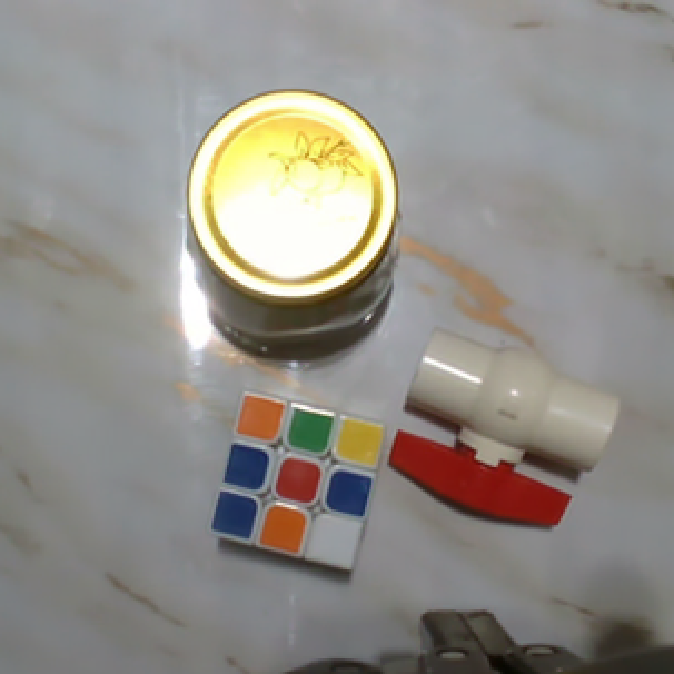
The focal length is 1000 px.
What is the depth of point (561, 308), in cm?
42.0
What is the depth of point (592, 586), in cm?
41.3
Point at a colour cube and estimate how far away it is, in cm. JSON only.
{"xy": [305, 452], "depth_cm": 36.2}
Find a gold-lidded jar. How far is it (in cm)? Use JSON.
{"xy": [290, 170], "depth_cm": 33.5}
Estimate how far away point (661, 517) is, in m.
0.414
